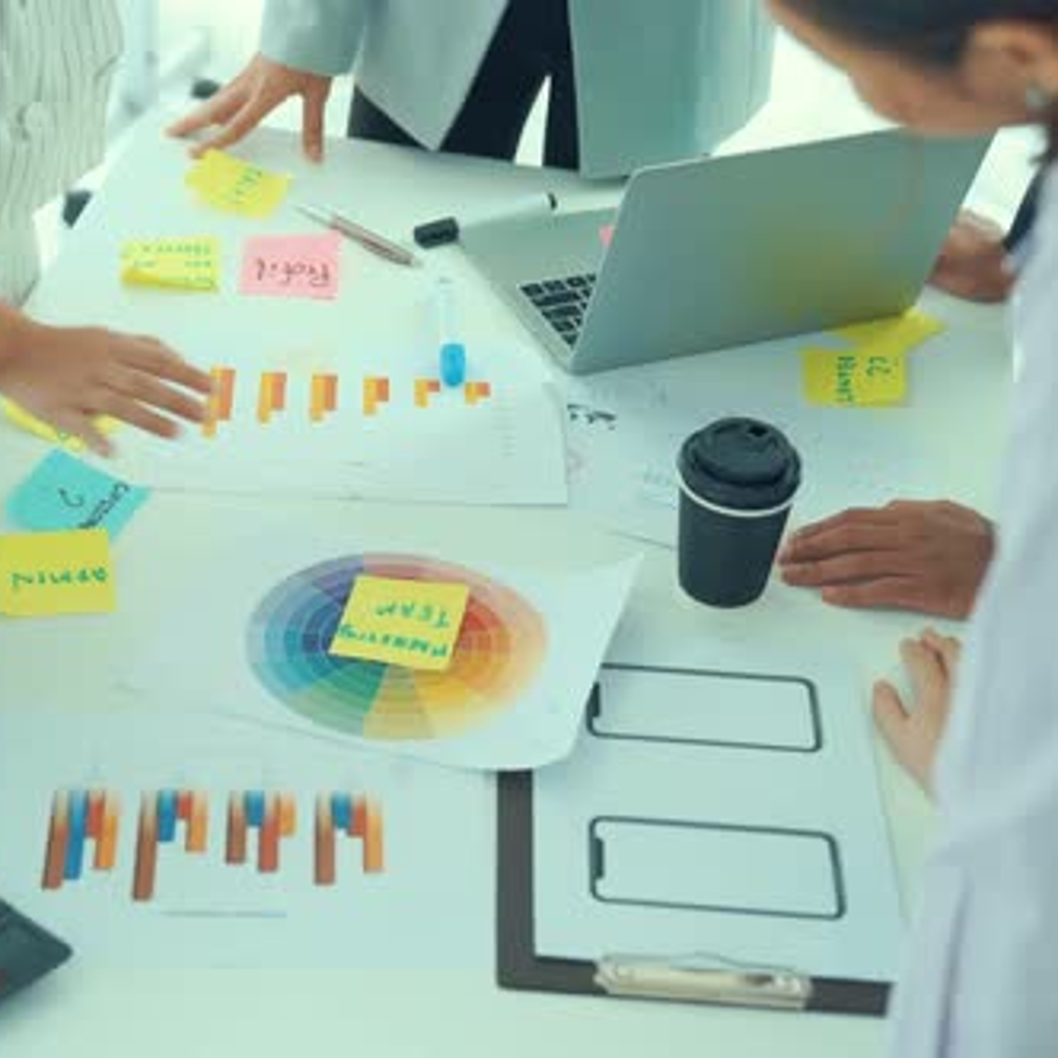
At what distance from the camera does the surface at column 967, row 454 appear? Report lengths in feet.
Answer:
6.1ft
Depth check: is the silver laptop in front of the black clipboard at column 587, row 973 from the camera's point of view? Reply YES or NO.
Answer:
NO
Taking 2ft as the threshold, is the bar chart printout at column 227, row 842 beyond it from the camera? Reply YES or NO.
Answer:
YES
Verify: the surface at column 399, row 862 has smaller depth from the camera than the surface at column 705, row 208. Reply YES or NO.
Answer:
YES
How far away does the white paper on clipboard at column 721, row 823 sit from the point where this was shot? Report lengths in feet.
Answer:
5.0ft
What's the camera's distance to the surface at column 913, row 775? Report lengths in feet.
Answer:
5.1ft
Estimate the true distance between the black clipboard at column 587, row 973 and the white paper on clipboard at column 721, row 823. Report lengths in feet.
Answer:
0.5ft
